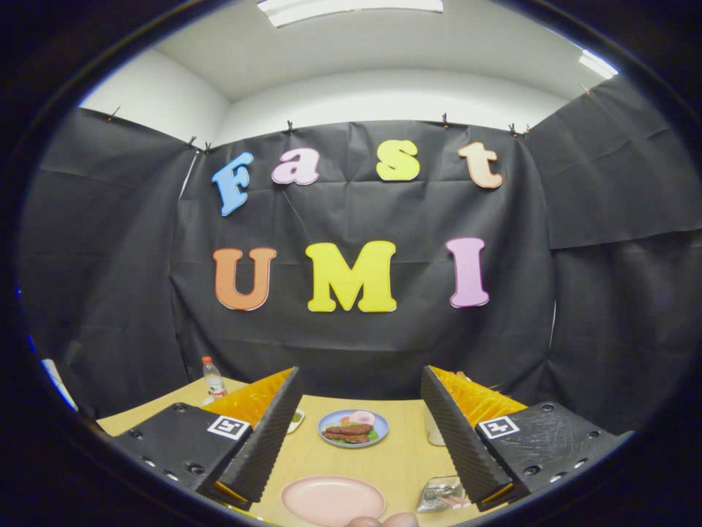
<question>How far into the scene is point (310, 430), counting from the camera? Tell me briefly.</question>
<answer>Around 51.2 cm.</answer>
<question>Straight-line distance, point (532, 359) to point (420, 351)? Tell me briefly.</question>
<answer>About 53.6 cm apart.</answer>
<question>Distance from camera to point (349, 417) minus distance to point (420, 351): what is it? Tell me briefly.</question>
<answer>Just about -21.9 cm.</answer>
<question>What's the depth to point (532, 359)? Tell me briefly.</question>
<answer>Its depth is about 70.2 cm.</answer>
